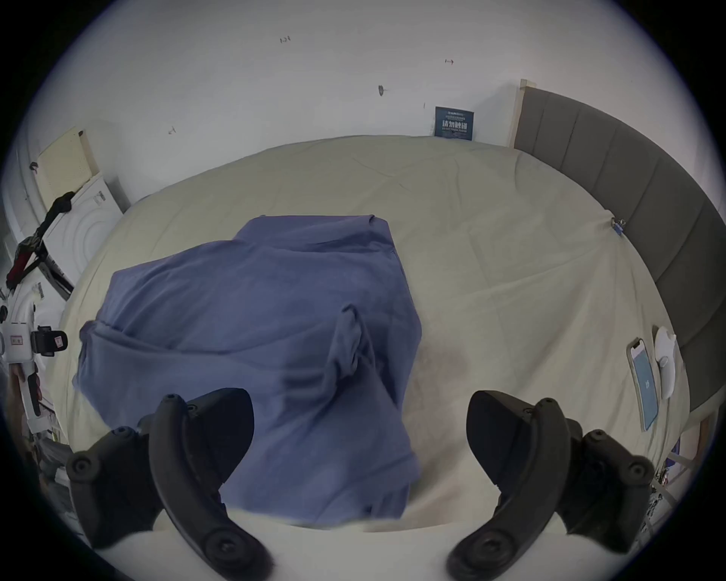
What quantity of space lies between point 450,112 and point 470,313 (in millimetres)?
906

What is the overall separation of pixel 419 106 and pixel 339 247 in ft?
2.690

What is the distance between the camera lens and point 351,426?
0.144 metres

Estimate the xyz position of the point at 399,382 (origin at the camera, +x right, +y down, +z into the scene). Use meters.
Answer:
(0.030, 0.077, 0.170)

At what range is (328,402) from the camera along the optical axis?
0.156m

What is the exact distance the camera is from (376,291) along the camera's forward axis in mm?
220

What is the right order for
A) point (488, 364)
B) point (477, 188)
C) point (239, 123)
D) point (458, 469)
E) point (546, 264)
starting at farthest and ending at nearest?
point (239, 123)
point (477, 188)
point (546, 264)
point (488, 364)
point (458, 469)

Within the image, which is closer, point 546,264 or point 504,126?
point 546,264

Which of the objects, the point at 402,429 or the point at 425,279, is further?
the point at 425,279

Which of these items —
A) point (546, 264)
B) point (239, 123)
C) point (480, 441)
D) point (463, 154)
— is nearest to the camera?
point (480, 441)

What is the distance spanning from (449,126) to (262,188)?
0.794 meters

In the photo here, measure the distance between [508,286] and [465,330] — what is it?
0.088m

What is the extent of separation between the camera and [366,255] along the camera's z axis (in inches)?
9.62

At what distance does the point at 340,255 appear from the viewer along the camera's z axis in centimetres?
24.3

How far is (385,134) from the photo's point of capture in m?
0.730

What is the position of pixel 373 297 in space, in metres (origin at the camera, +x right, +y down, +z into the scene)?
(0.010, 0.006, 0.217)

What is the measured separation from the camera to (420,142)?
0.568 meters

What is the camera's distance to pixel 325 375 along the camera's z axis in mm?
168

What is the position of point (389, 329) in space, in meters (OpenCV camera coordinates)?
(0.024, 0.036, 0.197)

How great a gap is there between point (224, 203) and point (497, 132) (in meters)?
1.096

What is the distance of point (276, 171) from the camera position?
471mm

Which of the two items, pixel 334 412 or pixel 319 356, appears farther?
pixel 319 356

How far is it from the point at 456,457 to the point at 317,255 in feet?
0.809
